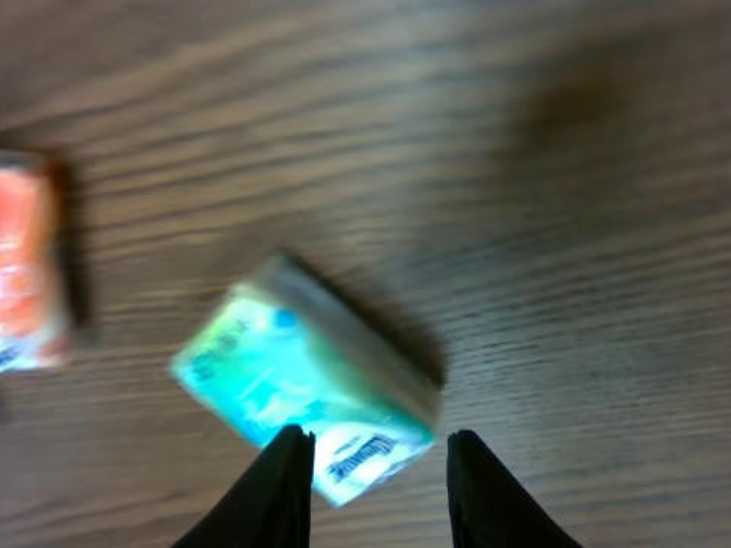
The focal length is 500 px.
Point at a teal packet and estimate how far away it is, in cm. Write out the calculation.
Position in the image: (285, 363)
Edge pixels: (217, 308), (408, 465)
Size in the image = sqrt((408 - 217)^2 + (465 - 308)^2) = 247 px
Real size ≈ 7.2 cm
Depth = focal length * real size / size in the image = 500 * 7.2 / 247 = 14.6 cm
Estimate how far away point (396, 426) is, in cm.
14.1
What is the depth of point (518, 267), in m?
0.143
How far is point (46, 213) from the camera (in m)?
0.147
